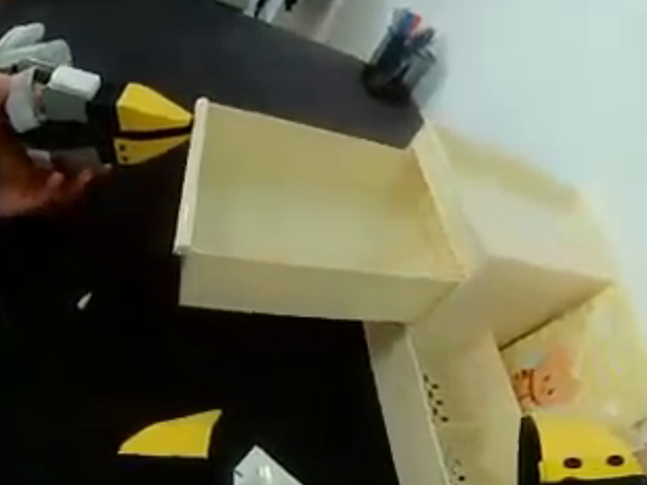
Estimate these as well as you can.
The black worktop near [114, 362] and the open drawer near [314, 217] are 0.16m apart.
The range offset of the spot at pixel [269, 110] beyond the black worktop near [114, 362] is 0.26m.
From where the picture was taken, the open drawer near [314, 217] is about 0.27m away.
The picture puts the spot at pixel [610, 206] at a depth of 0.38m.
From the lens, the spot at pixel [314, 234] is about 0.26m away.
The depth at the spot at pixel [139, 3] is 0.54m.
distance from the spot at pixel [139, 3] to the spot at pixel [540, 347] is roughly 0.66m
